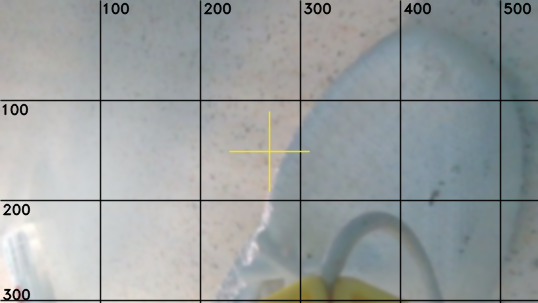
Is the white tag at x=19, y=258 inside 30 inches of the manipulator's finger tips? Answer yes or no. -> yes
